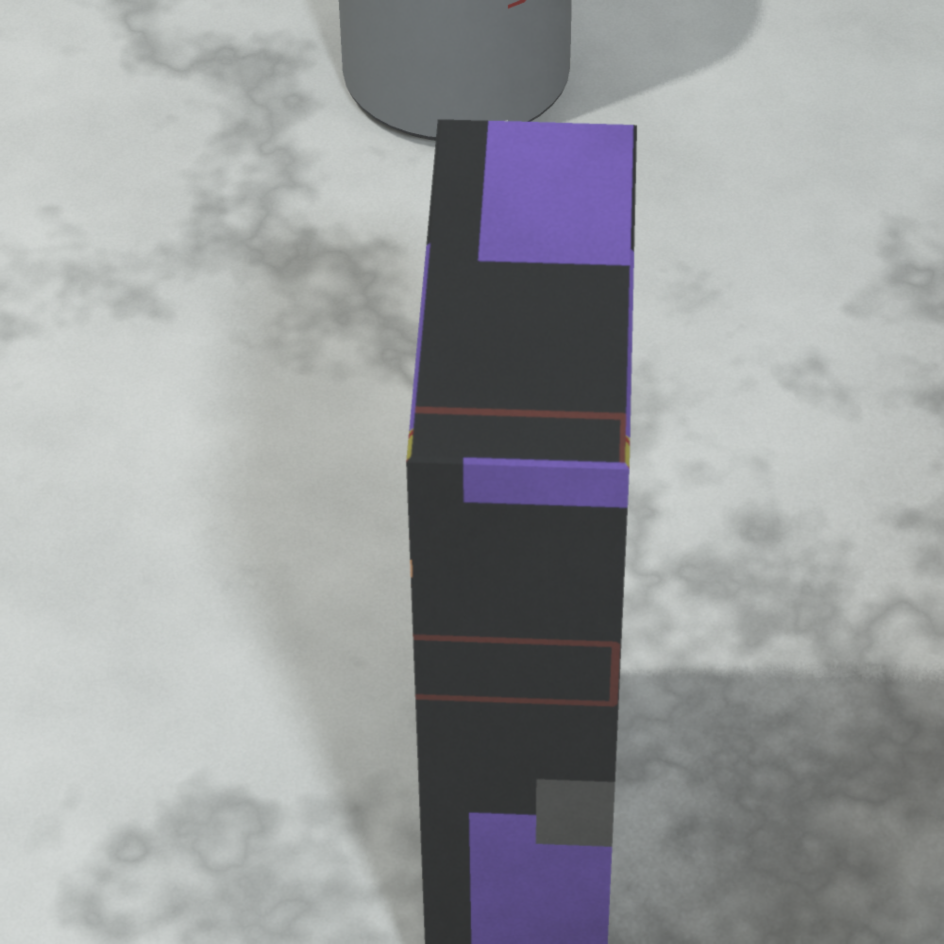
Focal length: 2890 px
The camera depth at the surface at x=554, y=815 is 22.8 in.
The photo places the surface at x=528, y=666 at a depth of 21.4 in.
In camera coordinates, the box at pixel x=521, y=525 has a depth of 20.3 in.
Looking through the camera, the surface at x=592, y=912 is about 23.8 in away.
The surface at x=632, y=617 sits 27.8 in from the camera.
